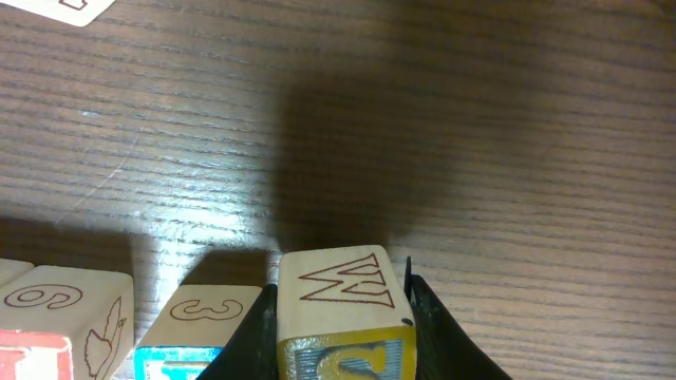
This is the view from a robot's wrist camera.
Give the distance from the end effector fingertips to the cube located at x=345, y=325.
2.0 centimetres
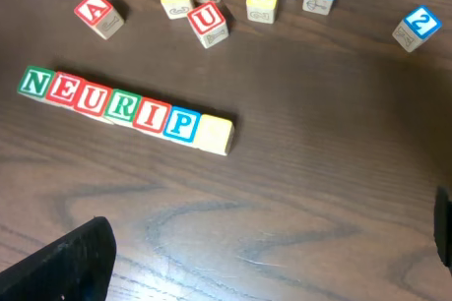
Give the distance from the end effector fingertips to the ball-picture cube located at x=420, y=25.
30.6 centimetres
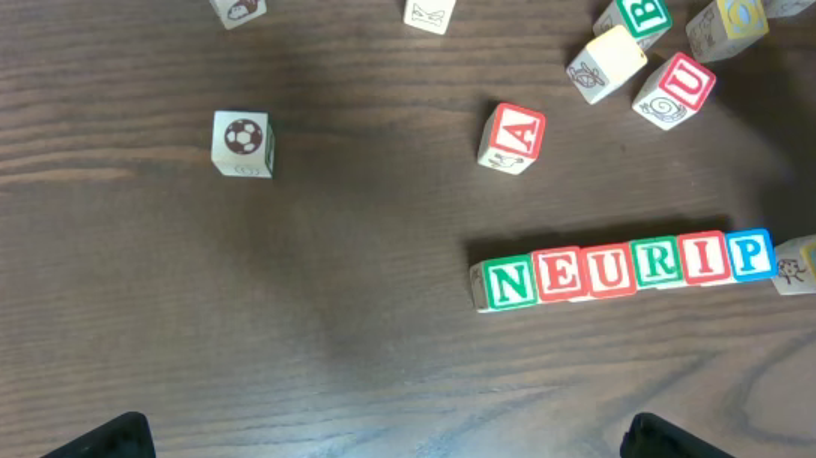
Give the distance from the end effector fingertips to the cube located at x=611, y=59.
29.2 centimetres
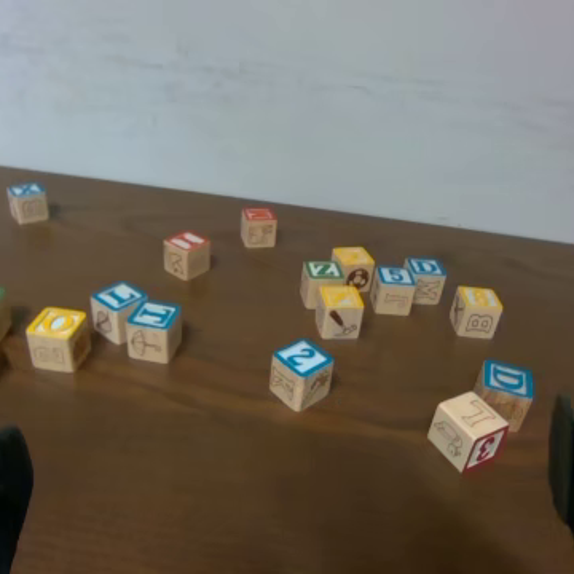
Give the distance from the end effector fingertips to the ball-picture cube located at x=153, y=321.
27.4 centimetres
